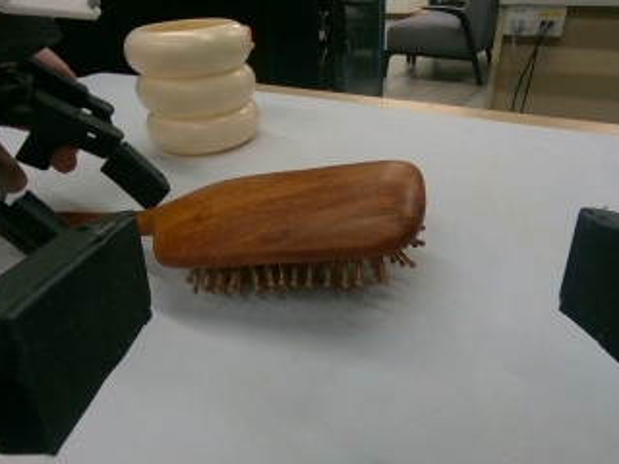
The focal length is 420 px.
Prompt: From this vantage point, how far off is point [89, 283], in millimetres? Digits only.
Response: 72

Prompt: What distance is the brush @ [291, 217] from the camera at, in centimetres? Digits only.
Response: 18.2

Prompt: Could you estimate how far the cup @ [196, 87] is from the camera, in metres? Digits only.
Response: 0.338

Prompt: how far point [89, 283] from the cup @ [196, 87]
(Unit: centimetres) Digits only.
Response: 29.9

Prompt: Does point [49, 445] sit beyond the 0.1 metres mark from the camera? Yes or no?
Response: no

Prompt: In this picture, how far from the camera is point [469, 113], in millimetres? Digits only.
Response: 494

